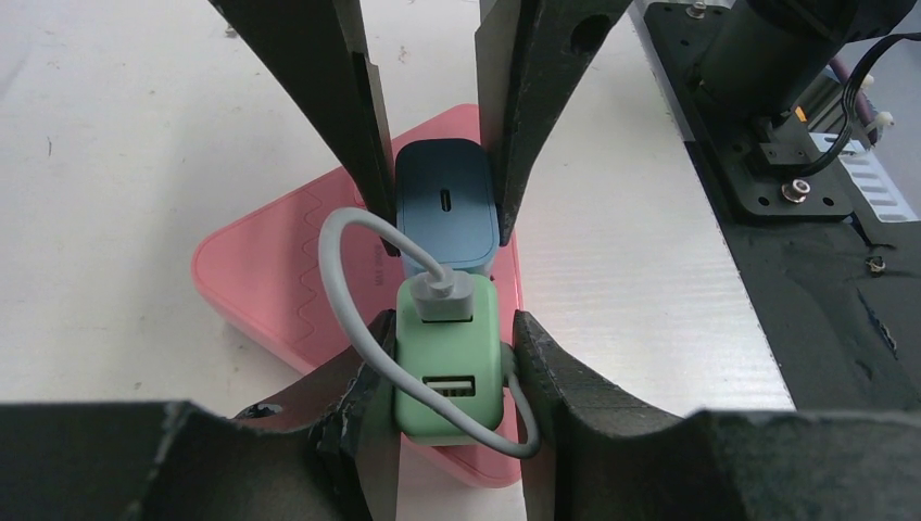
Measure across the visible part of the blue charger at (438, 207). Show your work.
Real size ~ 2.7 cm
Endpoints: (397, 209), (494, 206)
Apparent size = sqrt((494 - 397)**2 + (209 - 206)**2) = 97 px
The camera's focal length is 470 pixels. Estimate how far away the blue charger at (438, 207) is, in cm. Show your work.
Distance = focal length * real size / apparent size = 470 * 2.7 / 97 = 13.1 cm
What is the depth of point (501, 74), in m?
0.11
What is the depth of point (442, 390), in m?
0.11
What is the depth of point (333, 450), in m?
0.06
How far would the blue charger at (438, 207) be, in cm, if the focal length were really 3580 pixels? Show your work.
Distance = focal length * real size / apparent size = 3580 * 2.7 / 97 = 99.6 cm
